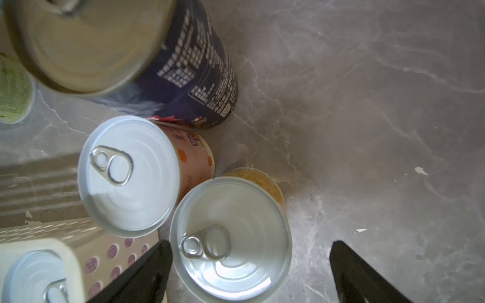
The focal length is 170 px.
How far apart are the fingertips and the white basket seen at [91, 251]? 9.8 cm
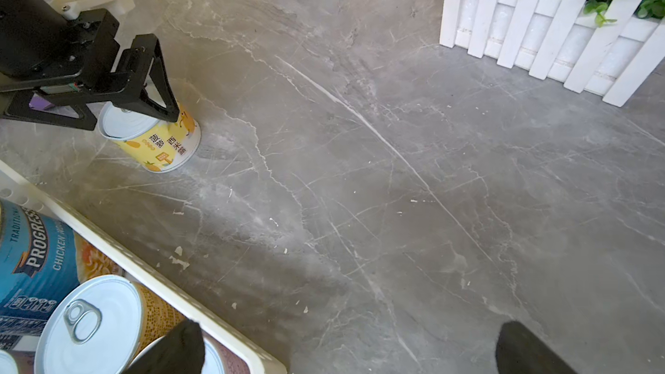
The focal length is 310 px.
How far apart are the fingertips and the white picket flower box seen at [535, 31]? 34.6 cm
